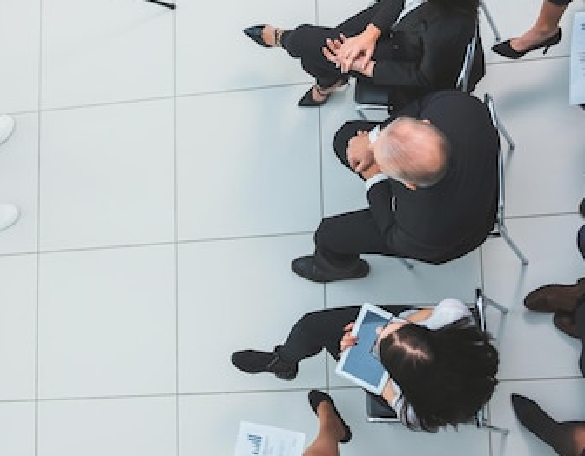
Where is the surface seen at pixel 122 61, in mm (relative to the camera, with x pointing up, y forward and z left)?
(751, 3826, 767)

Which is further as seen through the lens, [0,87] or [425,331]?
[0,87]

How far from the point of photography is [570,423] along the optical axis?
3.19 meters

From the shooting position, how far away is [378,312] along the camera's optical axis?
9.68 ft

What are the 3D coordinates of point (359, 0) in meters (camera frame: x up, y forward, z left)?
(0.98, 3.77, -0.29)

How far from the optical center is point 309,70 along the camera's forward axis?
135 inches

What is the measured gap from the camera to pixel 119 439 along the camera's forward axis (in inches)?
139

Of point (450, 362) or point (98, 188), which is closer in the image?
point (450, 362)

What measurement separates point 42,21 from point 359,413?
2279mm

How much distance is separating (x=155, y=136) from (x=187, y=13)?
59 cm

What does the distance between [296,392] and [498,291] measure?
895 mm

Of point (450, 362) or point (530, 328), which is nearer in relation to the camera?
point (450, 362)

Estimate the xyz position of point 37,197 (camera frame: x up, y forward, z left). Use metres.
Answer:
(0.14, 3.77, 1.15)

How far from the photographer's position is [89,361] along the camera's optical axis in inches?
142

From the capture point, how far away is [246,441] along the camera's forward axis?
3.26 m

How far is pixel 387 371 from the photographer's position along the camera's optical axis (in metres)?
2.69

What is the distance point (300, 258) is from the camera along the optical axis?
3.50 meters

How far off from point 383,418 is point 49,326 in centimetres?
154

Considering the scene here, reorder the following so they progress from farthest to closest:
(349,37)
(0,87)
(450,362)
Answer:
1. (0,87)
2. (349,37)
3. (450,362)

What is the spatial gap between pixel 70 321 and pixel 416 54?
1.83 meters

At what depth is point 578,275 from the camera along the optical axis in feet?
11.2

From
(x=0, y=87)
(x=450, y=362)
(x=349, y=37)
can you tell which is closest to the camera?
(x=450, y=362)

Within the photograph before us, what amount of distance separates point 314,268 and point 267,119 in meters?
0.72
